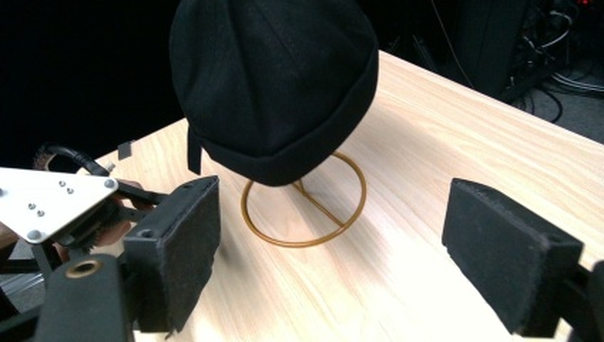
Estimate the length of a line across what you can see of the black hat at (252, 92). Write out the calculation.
Physical size ~ 15.0 cm
Opposite edges: (175, 92), (373, 92)
Apparent size = 373 - 175 = 198 px
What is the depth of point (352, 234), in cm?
34.0
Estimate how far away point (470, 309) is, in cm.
26.5
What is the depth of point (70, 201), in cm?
22.6
